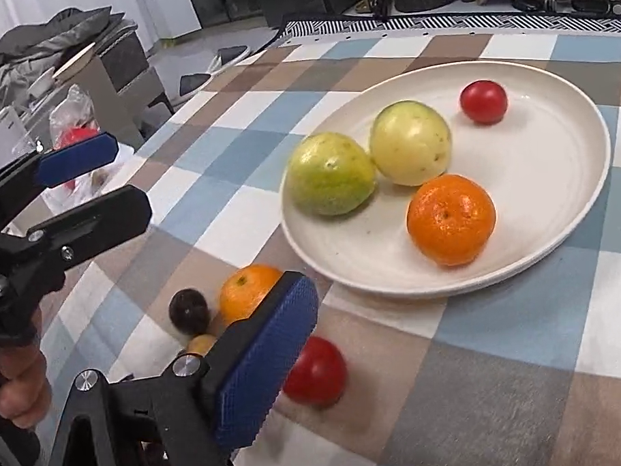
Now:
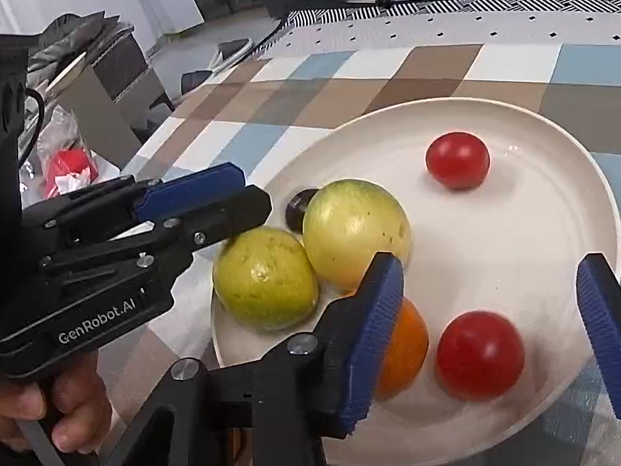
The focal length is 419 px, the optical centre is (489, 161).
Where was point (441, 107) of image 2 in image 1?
[468, 68]
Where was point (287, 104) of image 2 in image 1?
[320, 79]
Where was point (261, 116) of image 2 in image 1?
[297, 87]
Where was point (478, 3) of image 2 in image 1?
[472, 19]
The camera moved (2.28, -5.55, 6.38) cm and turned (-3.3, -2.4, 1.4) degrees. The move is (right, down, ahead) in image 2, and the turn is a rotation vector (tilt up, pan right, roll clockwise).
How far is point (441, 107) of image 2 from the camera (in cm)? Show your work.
Same point in image 1: (468, 68)
Lens distortion: small
With the camera's turn undone = (468, 68) rotated by (3.3, 2.4, -1.4) degrees = (483, 43)
Disparity in y = 43 - 107 = -64 px
Pixels from centre = 43 - 161 = -118 px
Depth = (focal length * move down - pixels from centre * move ahead) / disparity = (419 * (-5.55) - (-118) * 6.38) / (-64) = (-2325.45 - (-752.84)) / (-64) = -1572.61 / (-64) = 24.6 cm
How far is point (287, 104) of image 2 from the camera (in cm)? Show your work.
Same point in image 1: (320, 79)
Lens distortion: too large to triangulate
Depth by eye ≈ 33.7 cm
